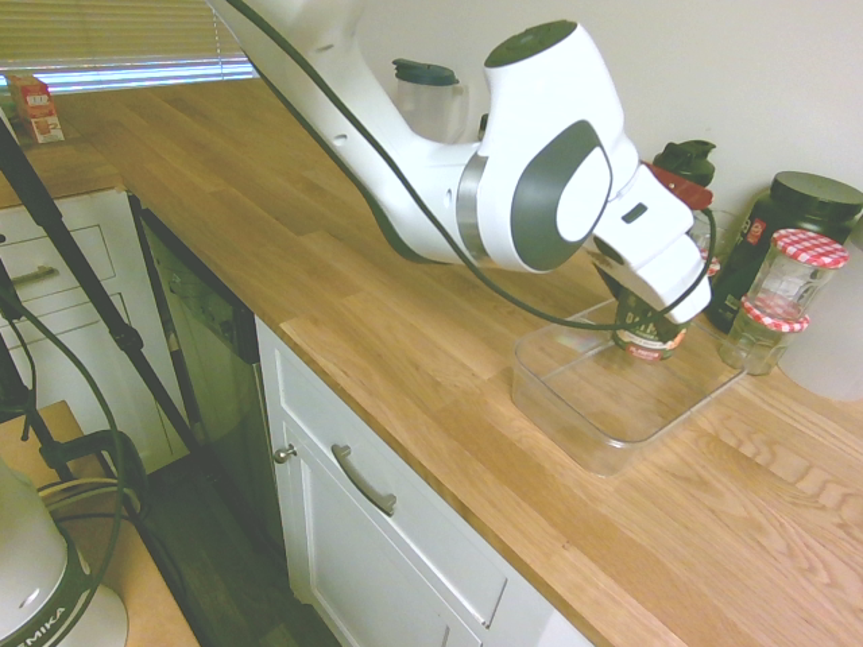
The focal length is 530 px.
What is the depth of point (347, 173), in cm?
40.0
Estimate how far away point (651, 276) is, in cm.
42.2
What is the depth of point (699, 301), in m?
0.443
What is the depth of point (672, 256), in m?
0.420
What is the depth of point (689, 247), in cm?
41.9
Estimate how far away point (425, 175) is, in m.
0.398
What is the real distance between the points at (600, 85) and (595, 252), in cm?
19.2
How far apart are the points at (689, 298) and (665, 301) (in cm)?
2.2
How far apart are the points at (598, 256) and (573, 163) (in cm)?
20.7
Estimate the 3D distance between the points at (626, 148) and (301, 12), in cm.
27.6
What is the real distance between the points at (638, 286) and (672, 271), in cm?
6.1
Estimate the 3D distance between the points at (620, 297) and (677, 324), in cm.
7.6
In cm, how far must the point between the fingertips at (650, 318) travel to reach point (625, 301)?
3.5
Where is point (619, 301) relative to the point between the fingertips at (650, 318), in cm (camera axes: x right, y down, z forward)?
-2.9, -2.0, 1.6
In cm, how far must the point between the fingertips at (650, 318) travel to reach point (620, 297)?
4.0
